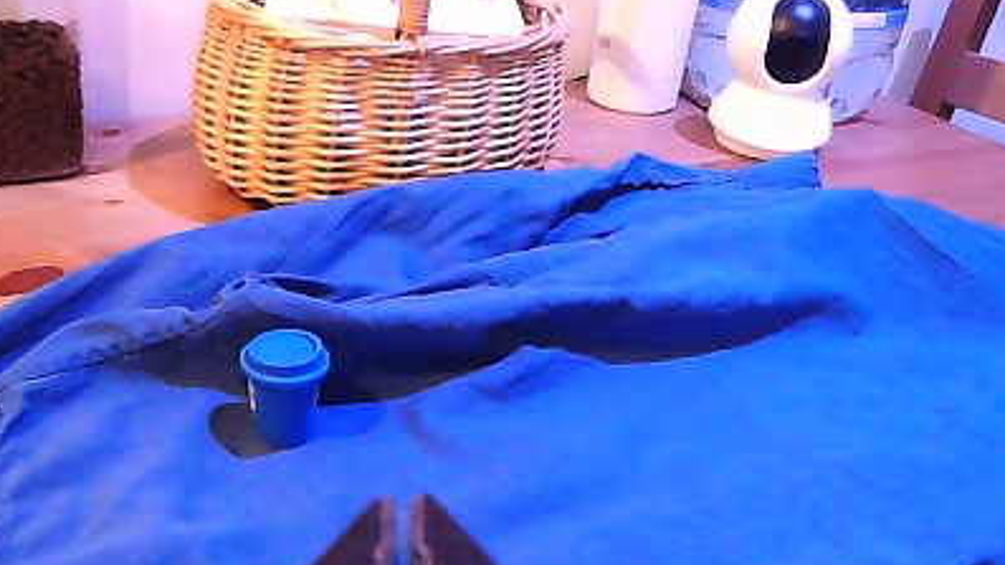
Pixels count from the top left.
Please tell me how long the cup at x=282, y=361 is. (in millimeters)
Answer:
48
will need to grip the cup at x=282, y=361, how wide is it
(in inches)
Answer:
1.1
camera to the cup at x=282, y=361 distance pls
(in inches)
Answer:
18.0
